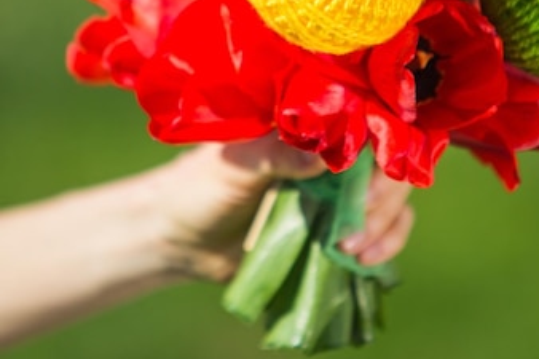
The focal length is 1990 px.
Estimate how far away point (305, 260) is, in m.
0.937
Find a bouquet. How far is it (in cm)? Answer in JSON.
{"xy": [350, 18], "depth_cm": 73.5}
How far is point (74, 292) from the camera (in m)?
1.002
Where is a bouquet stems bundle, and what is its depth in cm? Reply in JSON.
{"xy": [311, 267], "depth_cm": 93.5}
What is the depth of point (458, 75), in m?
0.793
